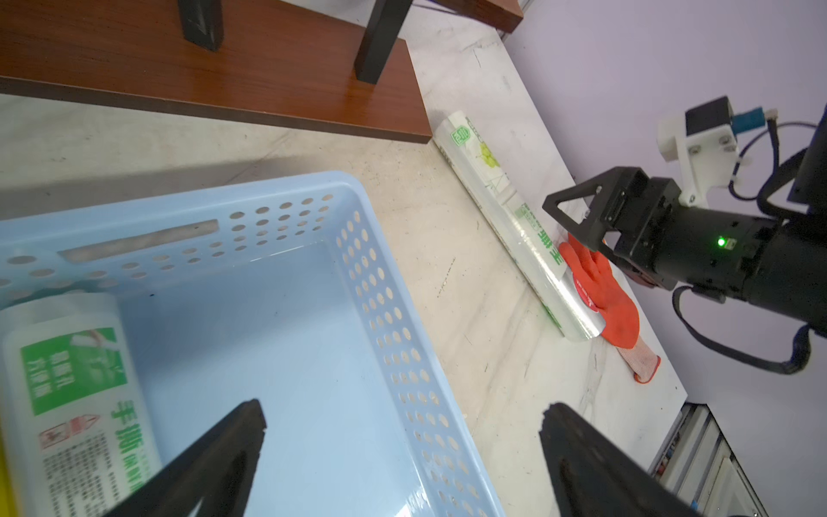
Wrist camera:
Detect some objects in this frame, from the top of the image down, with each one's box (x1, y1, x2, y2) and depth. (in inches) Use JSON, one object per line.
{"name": "white green plastic roll", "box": [434, 111, 605, 341], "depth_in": 13.6}
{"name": "light blue plastic basket", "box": [0, 172, 504, 517], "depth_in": 9.6}

